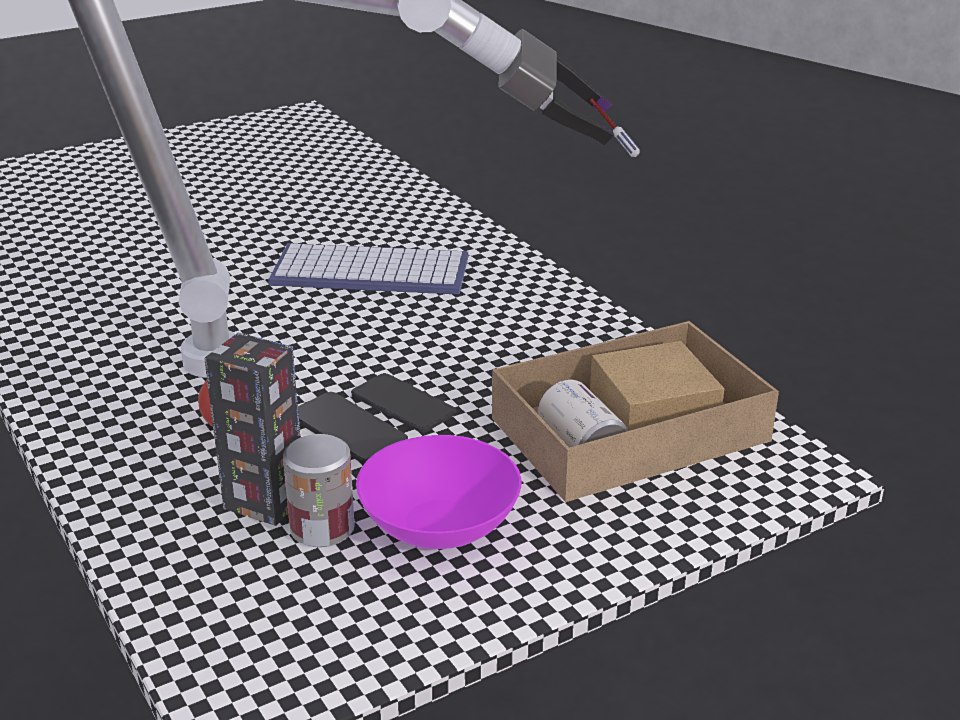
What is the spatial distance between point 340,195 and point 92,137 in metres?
2.375

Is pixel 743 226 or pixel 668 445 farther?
pixel 743 226

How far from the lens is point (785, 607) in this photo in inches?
90.36

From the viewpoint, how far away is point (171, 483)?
1524mm

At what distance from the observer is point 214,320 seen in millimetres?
1707

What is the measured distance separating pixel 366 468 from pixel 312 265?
62.4 cm

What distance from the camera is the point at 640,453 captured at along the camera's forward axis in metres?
1.510

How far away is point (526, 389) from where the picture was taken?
1.645 m

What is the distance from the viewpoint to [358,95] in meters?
4.718

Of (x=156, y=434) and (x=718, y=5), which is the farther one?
(x=718, y=5)

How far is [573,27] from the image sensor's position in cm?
549.8

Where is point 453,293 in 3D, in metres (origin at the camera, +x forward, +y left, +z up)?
(1.944, 0.041, 0.103)

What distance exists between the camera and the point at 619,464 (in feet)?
4.932

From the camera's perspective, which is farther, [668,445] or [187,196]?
[187,196]

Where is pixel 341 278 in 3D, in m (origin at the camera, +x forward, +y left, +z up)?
(1.961, 0.216, 0.127)

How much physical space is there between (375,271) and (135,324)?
375mm

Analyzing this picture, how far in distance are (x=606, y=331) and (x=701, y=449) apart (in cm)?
34.3
